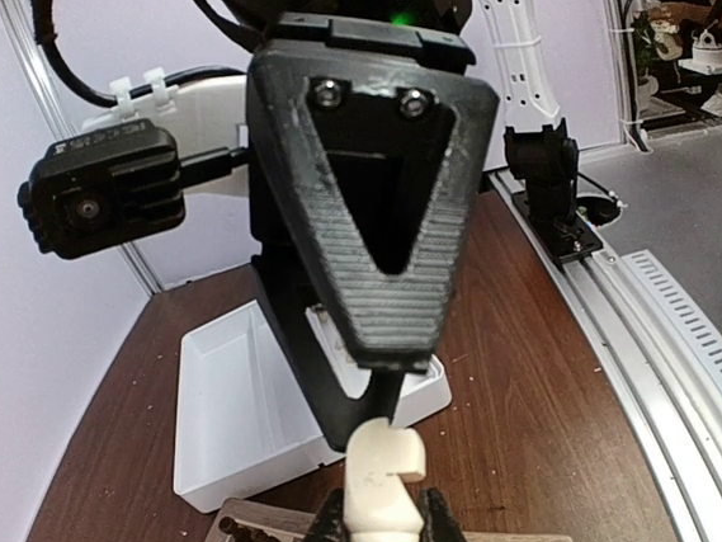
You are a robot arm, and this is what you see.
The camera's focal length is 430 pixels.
Input: Tell me the distance between the camera and point (x=643, y=166). (in millimetres) A rough figure will do. Just the number.
Output: 584
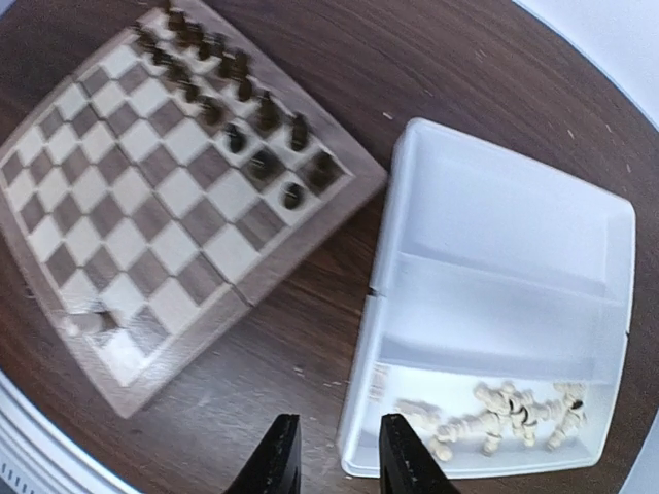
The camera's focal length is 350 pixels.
Input: Tell me the distance between the camera and point (x=222, y=192). (in millimetres) A rough figure will do. Just the number.
Output: 247
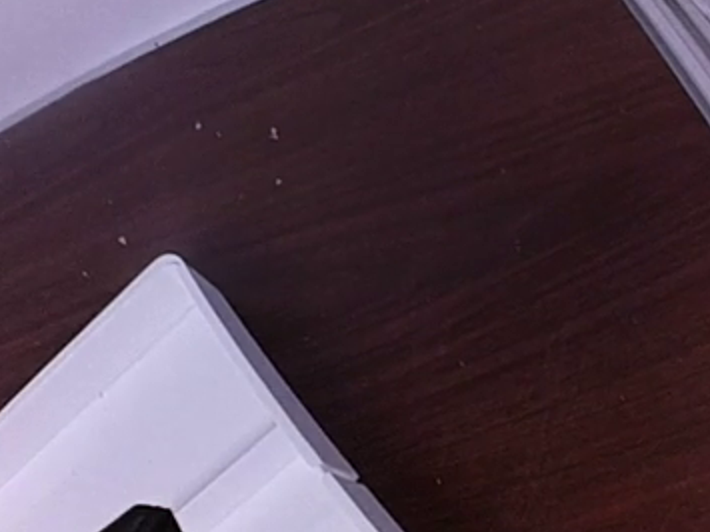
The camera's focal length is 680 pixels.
Input: Tell me the distance between the camera and point (x=501, y=315). (in millimetres) A rough figure will do. Just the number.
Output: 297
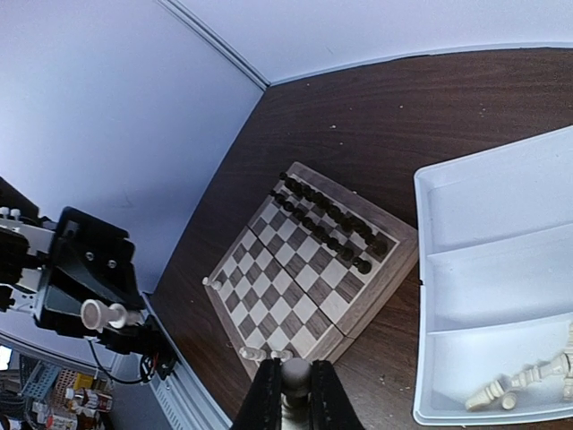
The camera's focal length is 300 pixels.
Input: Tell me the distance between the camera and point (x=68, y=78). (in millimetres) A rough figure will do. Just the number.
Output: 551
